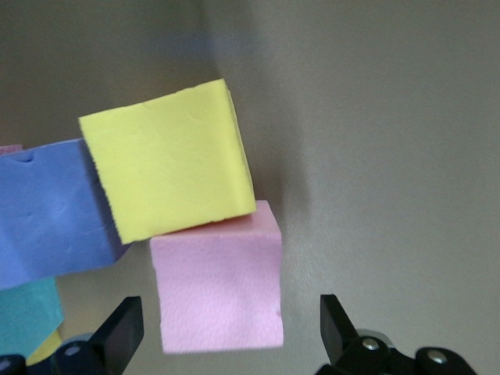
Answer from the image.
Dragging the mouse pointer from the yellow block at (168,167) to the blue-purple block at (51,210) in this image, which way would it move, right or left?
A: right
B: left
B
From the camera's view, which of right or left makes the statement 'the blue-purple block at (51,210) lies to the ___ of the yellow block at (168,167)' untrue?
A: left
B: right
B
